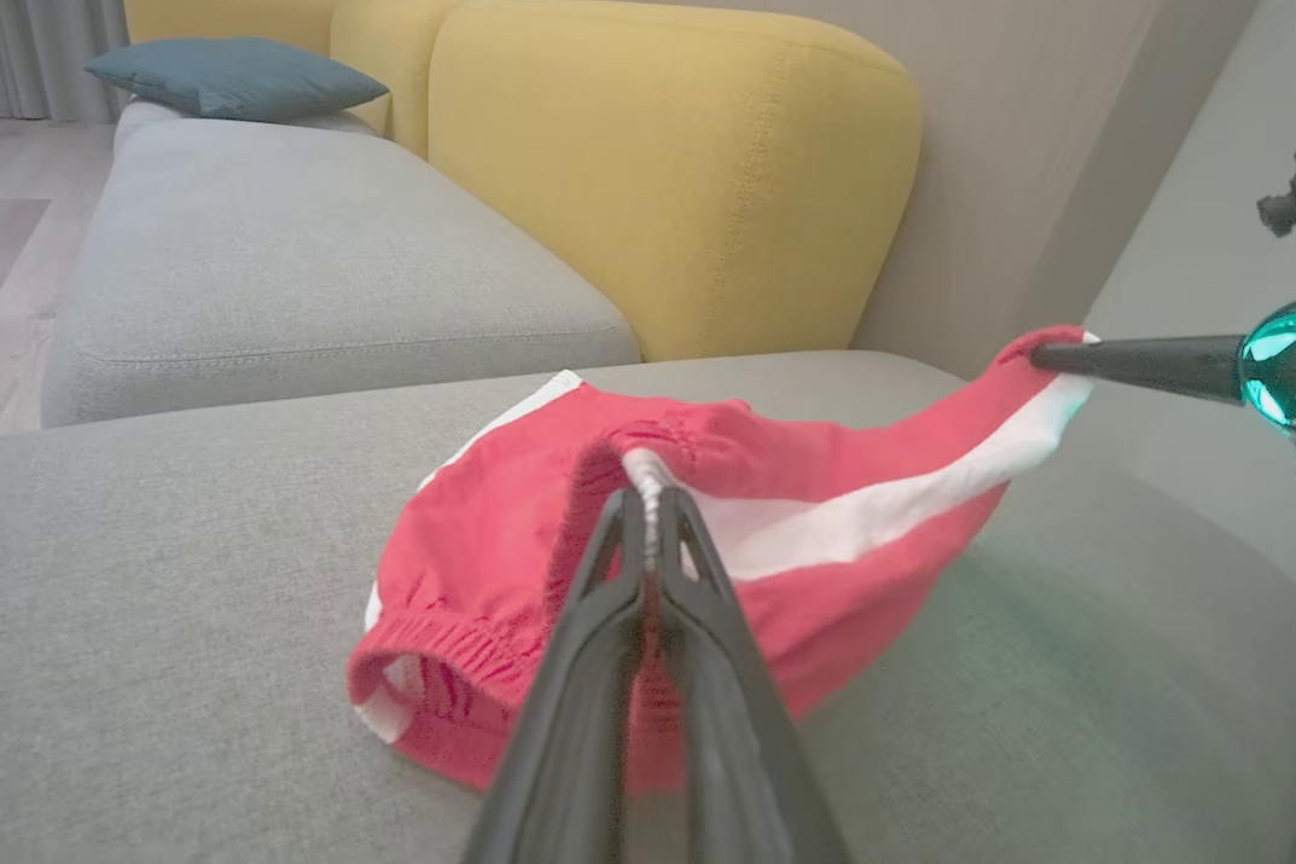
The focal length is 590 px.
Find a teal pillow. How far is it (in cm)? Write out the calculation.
Position in the image: (247, 80)
Endpoints: (102, 79), (373, 79)
Span in the image = 373 − 102 = 271 px
Actual span ≈ 58.4 cm
Depth = focal length × actual span / span in the image = 590 × 58.4 / 271 = 127.1 cm
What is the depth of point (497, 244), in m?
0.781
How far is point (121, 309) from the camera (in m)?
0.481
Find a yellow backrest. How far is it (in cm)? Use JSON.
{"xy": [687, 140], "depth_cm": 65.6}
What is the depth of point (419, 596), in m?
0.204
